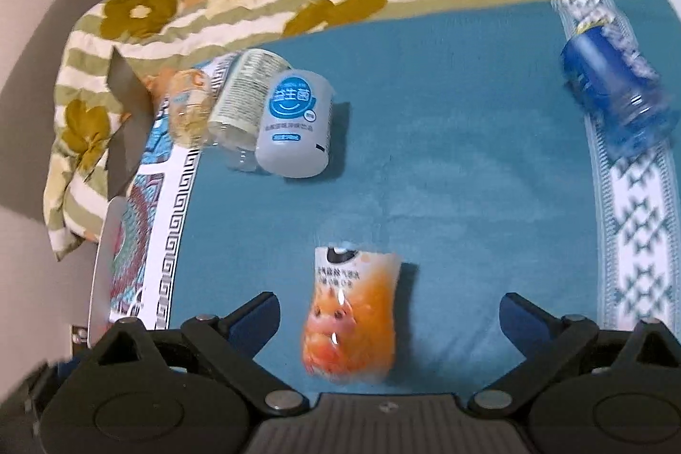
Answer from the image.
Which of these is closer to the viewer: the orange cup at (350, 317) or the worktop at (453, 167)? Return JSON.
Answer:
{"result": "orange cup"}
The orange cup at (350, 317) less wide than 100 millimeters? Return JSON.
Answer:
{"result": true}
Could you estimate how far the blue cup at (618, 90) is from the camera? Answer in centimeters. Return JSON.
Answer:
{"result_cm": 18.6}
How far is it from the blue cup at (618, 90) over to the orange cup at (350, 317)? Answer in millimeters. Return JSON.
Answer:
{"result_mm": 223}
